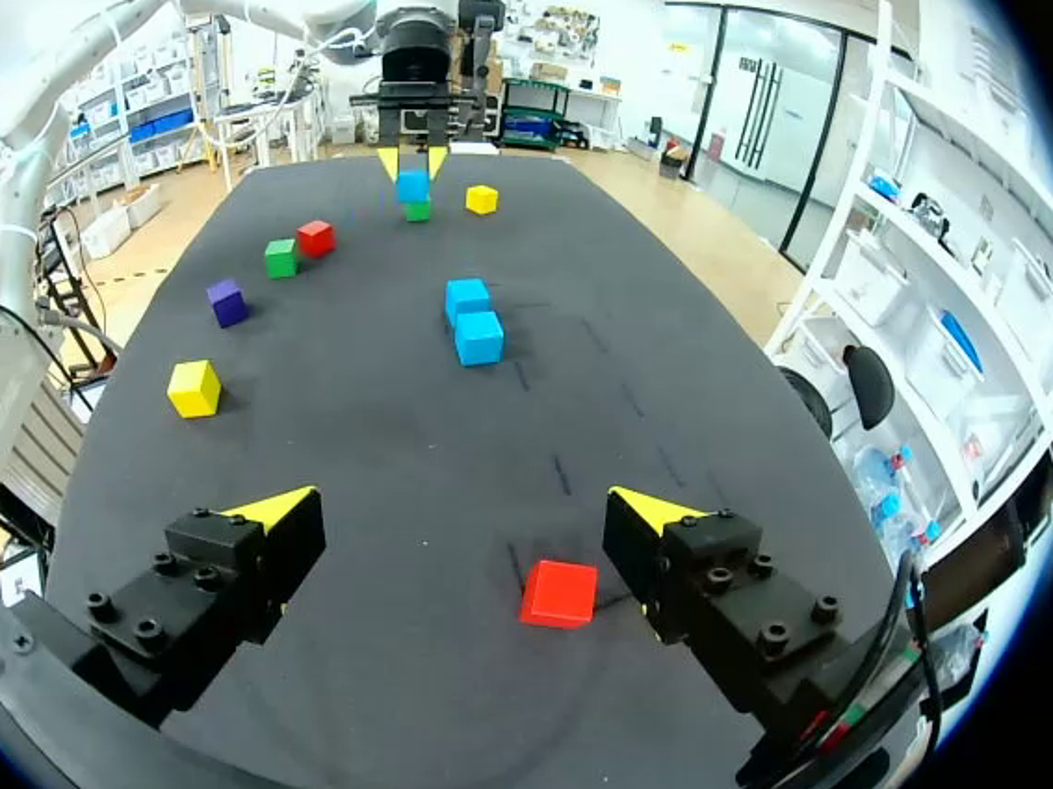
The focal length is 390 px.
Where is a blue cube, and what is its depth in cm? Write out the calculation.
Location: (480, 331)
Opposite edges: (480, 312), (480, 364)
Size in pixels = 364 - 312 = 52 px
Actual size ~ 4.0 cm
Distance from the camera = focal length * actual size / size in pixels = 390 * 4.0 / 52 = 30.0 cm
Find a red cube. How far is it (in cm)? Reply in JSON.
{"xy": [559, 593], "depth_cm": 15.9}
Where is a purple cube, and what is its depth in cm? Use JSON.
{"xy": [229, 305], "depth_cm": 30.2}
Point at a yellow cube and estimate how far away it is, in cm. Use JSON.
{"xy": [195, 387], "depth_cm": 22.1}
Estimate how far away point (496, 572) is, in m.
0.19
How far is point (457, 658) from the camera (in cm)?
15.5
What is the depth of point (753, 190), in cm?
292.7
